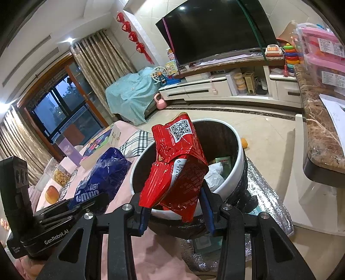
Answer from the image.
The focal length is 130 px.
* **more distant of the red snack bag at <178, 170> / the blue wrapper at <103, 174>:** blue wrapper
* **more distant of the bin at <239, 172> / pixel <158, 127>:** bin at <239, 172>
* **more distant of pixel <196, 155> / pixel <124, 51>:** pixel <124, 51>
